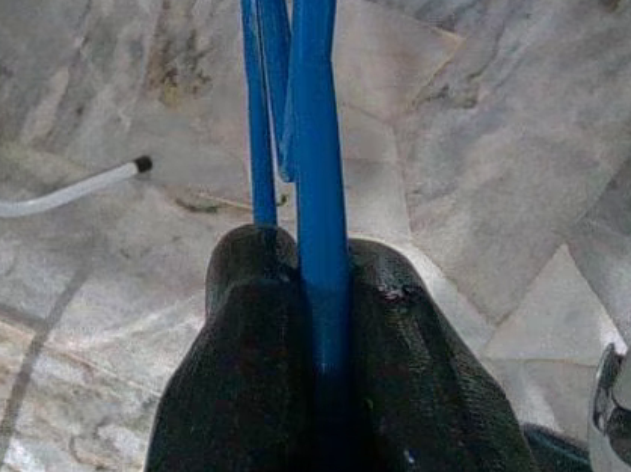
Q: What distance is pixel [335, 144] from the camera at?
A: 0.080 m
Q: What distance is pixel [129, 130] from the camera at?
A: 1.052 m
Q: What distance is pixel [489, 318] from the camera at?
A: 0.789 m
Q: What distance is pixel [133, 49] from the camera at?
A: 1.148 m
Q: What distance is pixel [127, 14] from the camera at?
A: 1.200 m
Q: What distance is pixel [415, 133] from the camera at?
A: 0.938 m
